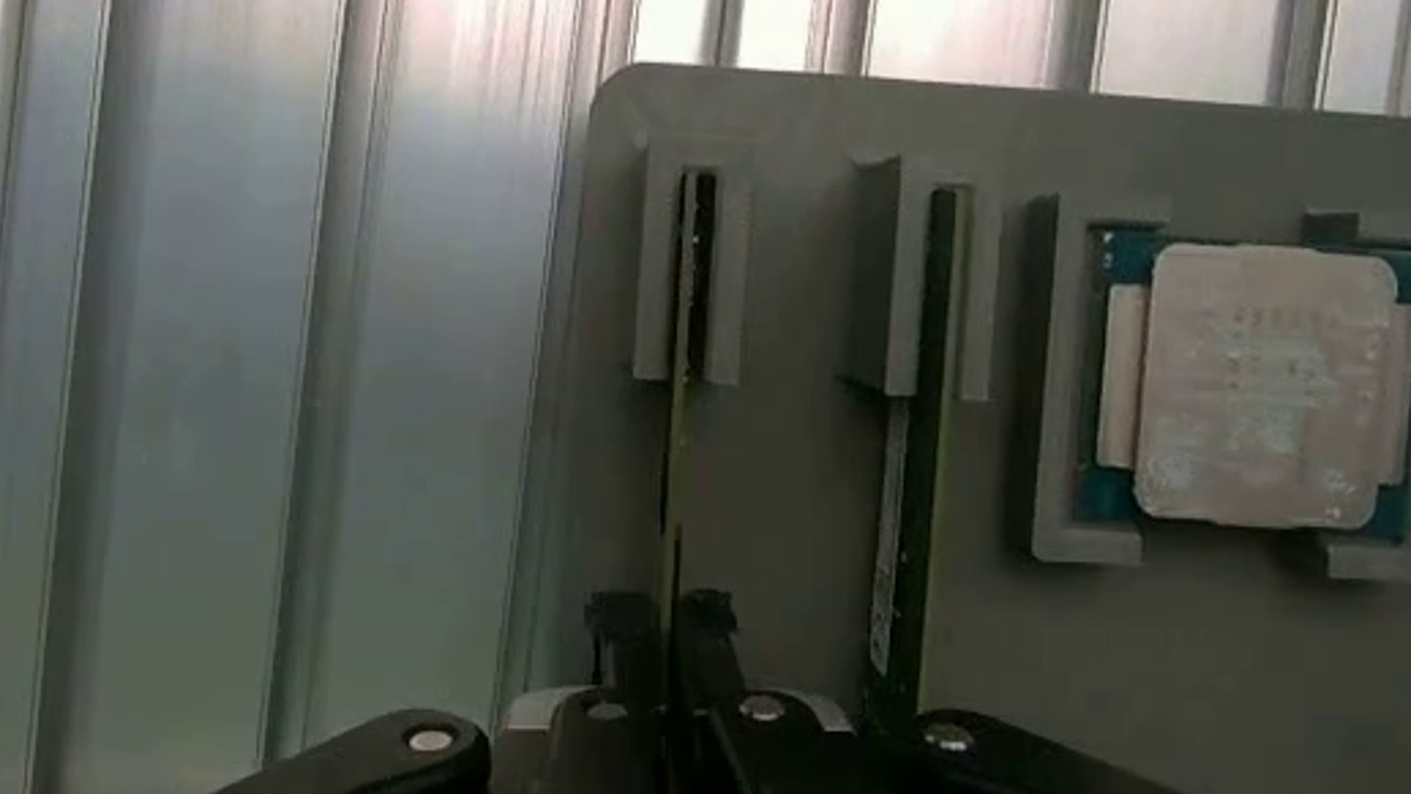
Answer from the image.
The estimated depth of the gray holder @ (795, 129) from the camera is 6.9 inches.
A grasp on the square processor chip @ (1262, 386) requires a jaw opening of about 1.6 inches.
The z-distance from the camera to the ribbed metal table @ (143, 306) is 7.1 inches.
